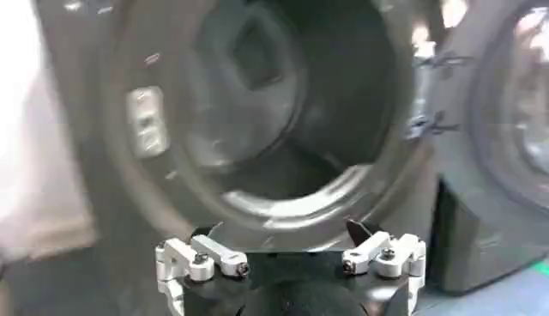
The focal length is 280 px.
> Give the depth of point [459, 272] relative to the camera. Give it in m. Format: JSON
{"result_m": 0.761}
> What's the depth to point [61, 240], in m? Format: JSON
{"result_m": 1.090}
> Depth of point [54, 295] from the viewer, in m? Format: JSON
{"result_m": 0.871}
